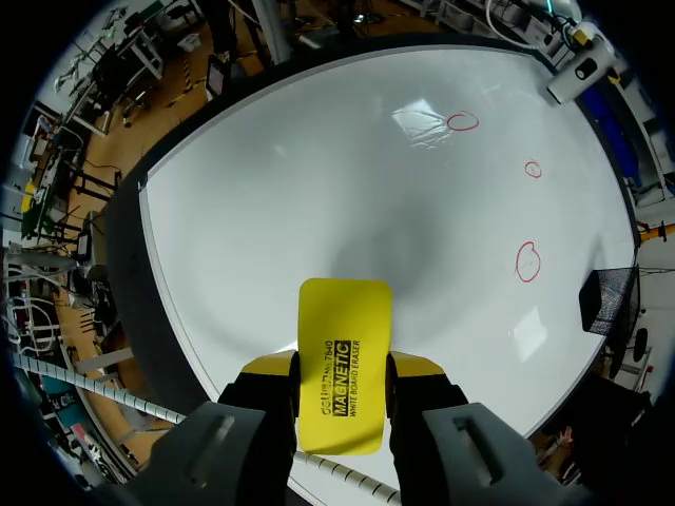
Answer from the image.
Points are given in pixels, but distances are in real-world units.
[INFO] point 259,318 / point 447,235 distance: 0.179 m
[INFO] point 485,380 ↔ point 353,215 distance: 0.211 m
[INFO] distance from camera to point 353,215: 0.183 m
[INFO] point 485,380 depth: 0.168 m
[INFO] estimated depth of point 175,336: 0.180 m
[INFO] camera range to point 252,289: 0.181 m
[INFO] point 447,235 camera distance: 0.180 m
[INFO] camera depth of point 259,318: 0.179 m
